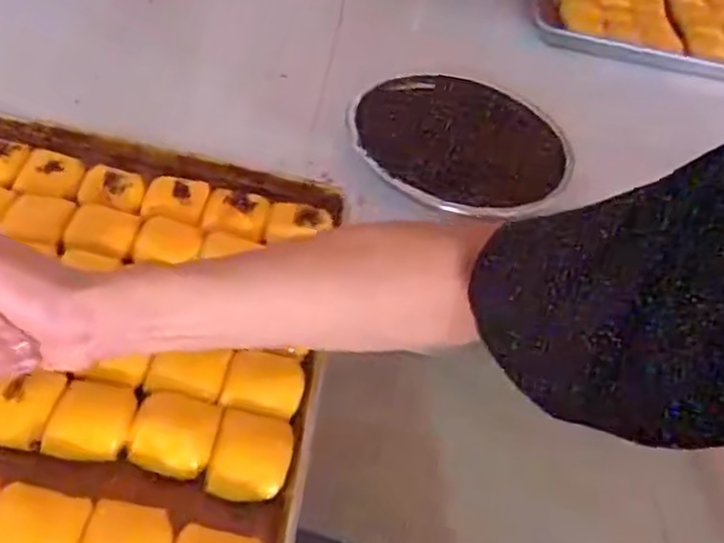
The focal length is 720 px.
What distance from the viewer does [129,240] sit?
536 mm

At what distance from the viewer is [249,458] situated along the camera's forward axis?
0.451m

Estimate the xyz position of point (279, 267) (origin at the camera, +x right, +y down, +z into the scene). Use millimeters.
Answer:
(-51, -3, 429)

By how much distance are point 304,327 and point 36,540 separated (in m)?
0.185

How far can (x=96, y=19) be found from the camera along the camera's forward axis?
0.957m

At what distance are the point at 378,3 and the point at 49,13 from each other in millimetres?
453

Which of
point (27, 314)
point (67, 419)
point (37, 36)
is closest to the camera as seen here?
point (27, 314)

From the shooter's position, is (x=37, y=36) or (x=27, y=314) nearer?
(x=27, y=314)

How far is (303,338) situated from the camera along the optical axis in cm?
43.8

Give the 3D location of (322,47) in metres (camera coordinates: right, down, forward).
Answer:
(-0.061, -0.333, 1.041)

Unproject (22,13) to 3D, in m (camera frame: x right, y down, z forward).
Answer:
(-0.454, -0.344, 0.891)

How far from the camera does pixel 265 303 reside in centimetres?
42.3

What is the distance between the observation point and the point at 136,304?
1.314 feet

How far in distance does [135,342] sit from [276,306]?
0.083 m

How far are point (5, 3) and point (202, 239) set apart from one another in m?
0.580

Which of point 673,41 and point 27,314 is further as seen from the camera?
point 673,41

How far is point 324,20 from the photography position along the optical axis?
1035mm

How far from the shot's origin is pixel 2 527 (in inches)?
15.42

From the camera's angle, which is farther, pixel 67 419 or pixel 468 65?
pixel 468 65

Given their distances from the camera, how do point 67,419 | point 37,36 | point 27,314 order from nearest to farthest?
point 27,314 < point 67,419 < point 37,36

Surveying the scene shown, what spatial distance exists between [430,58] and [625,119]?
0.274 metres

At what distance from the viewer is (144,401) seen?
0.453 m

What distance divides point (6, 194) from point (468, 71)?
0.649 metres
